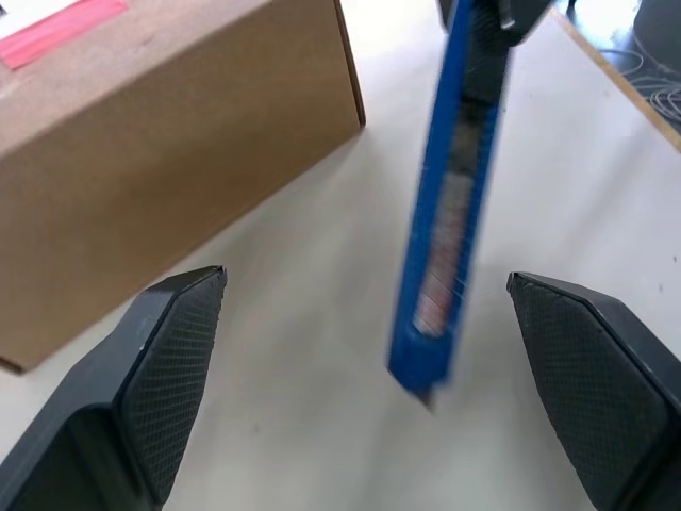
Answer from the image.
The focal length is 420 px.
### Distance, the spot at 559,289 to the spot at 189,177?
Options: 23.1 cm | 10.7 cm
10.7 cm

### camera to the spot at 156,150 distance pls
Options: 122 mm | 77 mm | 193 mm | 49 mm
122 mm

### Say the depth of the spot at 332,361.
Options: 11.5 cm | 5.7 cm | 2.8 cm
11.5 cm

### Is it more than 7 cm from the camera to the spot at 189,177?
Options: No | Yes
Yes

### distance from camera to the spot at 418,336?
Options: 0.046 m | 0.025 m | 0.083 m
0.083 m

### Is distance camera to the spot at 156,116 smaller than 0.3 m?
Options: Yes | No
Yes

